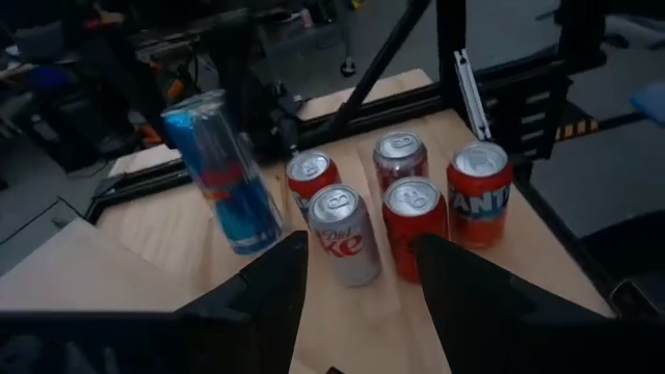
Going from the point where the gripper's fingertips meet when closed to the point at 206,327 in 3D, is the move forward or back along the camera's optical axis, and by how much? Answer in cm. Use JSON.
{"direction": "back", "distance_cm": 7.0}

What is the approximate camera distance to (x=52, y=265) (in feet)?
1.171

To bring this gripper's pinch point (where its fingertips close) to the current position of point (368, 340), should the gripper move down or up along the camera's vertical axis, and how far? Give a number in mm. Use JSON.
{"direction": "down", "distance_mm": 145}

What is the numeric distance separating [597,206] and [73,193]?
314.7 cm

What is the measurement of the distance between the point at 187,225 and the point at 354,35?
118.56 inches

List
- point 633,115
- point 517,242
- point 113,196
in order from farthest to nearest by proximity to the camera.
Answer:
point 633,115, point 113,196, point 517,242

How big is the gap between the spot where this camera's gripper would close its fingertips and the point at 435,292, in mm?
27

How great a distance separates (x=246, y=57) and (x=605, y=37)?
647mm

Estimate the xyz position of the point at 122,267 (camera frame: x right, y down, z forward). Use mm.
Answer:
(-211, 77, 331)

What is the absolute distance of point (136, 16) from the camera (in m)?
0.230

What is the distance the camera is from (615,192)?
1.352 m

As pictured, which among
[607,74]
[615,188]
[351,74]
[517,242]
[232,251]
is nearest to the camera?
[517,242]

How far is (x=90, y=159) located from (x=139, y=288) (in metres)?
2.891

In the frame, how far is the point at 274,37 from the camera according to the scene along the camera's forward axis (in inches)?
108.94

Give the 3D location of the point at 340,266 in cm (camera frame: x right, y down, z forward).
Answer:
(0.6, 8.7, 38.6)

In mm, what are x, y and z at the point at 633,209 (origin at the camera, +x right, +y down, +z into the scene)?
(1150, 74, 1281)

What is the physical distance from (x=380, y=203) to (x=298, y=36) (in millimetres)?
2615

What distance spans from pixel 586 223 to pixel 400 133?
1.263 m

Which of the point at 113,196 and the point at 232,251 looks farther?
the point at 113,196

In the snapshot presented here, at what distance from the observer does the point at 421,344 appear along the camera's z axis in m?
0.350

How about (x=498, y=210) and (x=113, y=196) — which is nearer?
(x=498, y=210)

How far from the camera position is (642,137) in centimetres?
152.3

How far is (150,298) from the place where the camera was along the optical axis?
293 millimetres

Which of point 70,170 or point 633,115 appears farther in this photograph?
point 70,170

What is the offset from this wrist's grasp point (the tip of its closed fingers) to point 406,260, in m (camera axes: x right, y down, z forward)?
(0.069, 0.058, 0.258)

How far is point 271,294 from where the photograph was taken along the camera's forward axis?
6.5 cm

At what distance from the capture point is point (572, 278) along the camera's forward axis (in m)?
0.360
